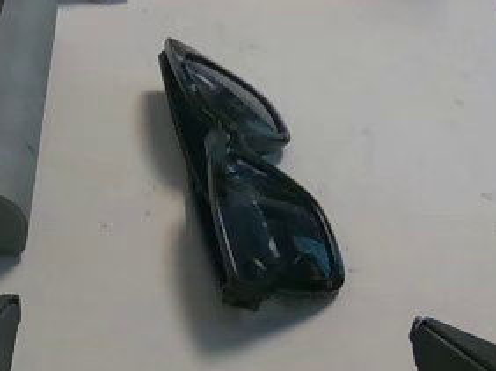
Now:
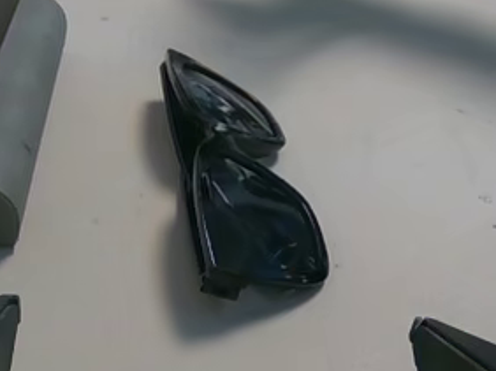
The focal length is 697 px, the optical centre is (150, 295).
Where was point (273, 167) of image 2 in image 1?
[280, 166]
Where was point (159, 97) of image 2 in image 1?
[159, 90]
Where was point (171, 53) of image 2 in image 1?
[171, 43]
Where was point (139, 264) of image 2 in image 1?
[152, 271]
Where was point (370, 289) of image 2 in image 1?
[384, 294]
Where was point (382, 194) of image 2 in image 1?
[388, 192]
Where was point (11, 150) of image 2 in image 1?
[15, 152]
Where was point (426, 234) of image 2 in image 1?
[434, 235]
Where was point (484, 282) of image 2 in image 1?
[494, 284]
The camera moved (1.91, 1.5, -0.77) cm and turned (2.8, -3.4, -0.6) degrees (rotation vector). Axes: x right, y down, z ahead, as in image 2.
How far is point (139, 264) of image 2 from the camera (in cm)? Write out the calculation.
Same point in image 1: (152, 271)
Lens distortion: small
Without the rotation = (152, 271) rotated by (-2.8, 3.4, 0.6) degrees = (193, 305)
Parallax in x = 193 − 139 = 54 px
Pixels from centre = 193 − 150 = 43 px
Depth = (focal length × move right − pixels from centre × move ahead) / parallax = (697 × 1.91 − 43 × (-0.77)) / 54 = (1331.27 − (-33.11)) / 54 = 1364.38 / 54 = 25.3 cm
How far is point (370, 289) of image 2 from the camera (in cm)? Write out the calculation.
Same point in image 1: (384, 294)
Lens distortion: small
Without the rotation = (384, 294) rotated by (-2.8, 3.4, 0.6) degrees = (431, 331)
Parallax in x = 431 − 370 = 61 px
Pixels from centre = 431 − 150 = 281 px
Depth = (focal length × move right − pixels from centre × move ahead) / parallax = (697 × 1.91 − 281 × (-0.77)) / 61 = (1331.27 − (-216.37)) / 61 = 1547.64 / 61 = 25.4 cm
